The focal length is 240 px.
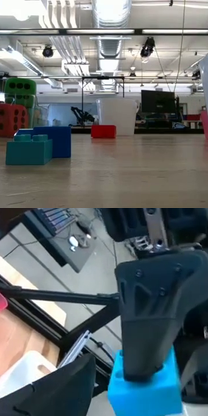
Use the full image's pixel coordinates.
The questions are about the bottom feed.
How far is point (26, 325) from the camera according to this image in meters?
0.690

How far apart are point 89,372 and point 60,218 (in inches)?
45.74

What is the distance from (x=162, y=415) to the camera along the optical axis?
0.338 ft

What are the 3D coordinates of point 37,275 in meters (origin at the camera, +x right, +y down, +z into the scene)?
(-0.647, -0.361, 2.574)

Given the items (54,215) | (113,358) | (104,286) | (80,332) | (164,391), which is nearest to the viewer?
(164,391)

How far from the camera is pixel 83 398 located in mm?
95

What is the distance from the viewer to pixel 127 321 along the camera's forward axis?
12.5 cm

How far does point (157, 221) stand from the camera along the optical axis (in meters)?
0.140

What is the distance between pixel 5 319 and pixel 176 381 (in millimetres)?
607

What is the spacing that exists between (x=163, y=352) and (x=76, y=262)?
1.015 metres

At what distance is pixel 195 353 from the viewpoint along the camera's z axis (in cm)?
14.6

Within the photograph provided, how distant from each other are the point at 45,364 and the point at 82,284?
9.163 feet

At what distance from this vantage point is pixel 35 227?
1001 millimetres

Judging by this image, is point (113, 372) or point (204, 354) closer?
point (113, 372)

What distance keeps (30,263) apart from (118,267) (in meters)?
2.602

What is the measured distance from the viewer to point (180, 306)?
124 mm

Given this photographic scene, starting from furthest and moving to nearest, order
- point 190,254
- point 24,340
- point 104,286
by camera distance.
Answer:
1. point 104,286
2. point 24,340
3. point 190,254

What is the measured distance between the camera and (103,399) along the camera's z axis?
2204mm

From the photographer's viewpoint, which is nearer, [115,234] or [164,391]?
[164,391]

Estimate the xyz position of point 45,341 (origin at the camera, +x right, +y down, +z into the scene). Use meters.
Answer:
(-0.159, 0.085, 0.710)

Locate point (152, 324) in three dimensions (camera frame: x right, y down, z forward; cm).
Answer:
(2.4, 0.6, 11.7)

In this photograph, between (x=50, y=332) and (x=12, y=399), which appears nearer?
(x=12, y=399)

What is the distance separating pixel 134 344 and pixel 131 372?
1.5 cm
